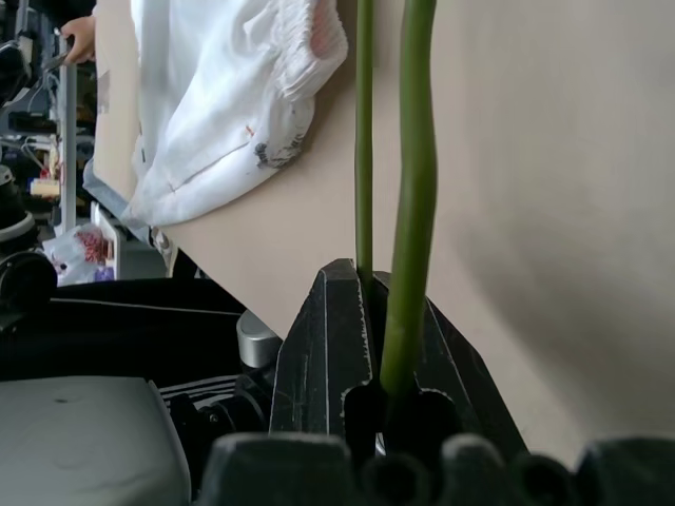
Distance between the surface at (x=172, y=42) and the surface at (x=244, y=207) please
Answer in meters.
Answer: 0.156 m
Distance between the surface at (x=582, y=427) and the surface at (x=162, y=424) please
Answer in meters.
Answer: 0.307 m
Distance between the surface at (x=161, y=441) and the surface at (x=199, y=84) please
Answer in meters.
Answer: 0.248 m
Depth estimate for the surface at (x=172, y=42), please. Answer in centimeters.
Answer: 29.3 cm
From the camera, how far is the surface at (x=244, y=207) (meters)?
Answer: 0.223 m
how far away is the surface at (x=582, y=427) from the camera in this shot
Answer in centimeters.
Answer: 10.3 cm
